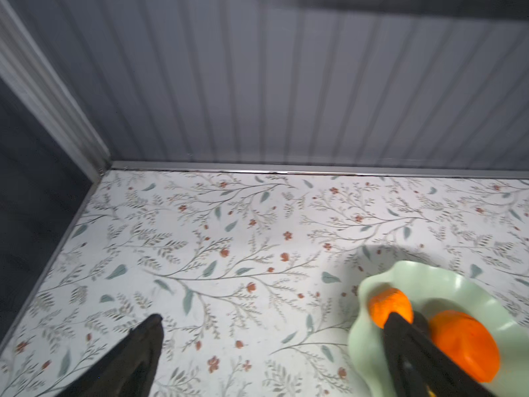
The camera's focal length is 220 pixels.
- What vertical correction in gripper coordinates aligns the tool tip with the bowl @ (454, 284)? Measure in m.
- Move the gripper 0.163 m down.
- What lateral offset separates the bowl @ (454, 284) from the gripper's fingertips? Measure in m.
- Estimate: 0.265 m right.
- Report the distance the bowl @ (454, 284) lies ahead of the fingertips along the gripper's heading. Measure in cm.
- 17.1 cm forward.
